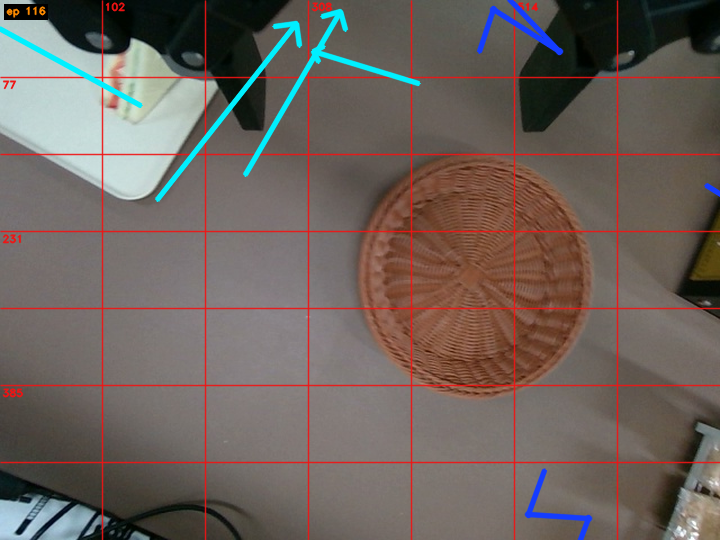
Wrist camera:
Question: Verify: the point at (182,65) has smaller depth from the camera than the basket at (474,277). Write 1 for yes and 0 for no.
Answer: 1

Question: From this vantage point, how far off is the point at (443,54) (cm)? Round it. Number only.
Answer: 59

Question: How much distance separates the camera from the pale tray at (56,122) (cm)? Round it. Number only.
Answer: 53

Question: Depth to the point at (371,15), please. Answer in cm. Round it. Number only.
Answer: 58

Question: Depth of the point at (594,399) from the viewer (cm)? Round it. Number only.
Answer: 59

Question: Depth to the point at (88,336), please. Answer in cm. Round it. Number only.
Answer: 52

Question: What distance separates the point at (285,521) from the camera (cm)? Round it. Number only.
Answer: 54

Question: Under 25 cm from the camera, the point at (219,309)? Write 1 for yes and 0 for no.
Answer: 0

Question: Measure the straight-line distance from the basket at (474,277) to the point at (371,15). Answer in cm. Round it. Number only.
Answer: 37

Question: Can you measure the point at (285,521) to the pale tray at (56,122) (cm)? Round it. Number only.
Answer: 57

